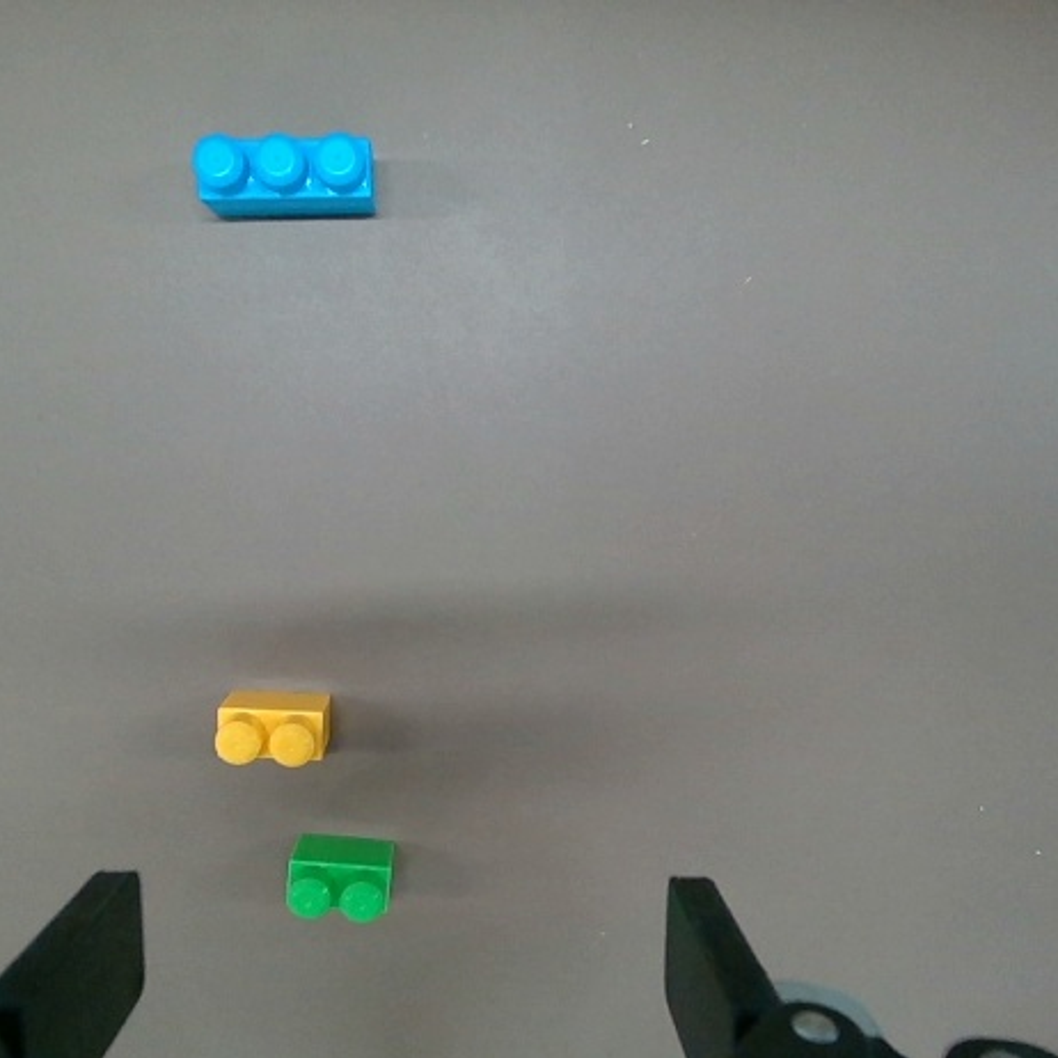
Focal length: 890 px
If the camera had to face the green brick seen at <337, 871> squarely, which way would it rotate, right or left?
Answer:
Left
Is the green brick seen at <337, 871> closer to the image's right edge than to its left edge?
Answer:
No
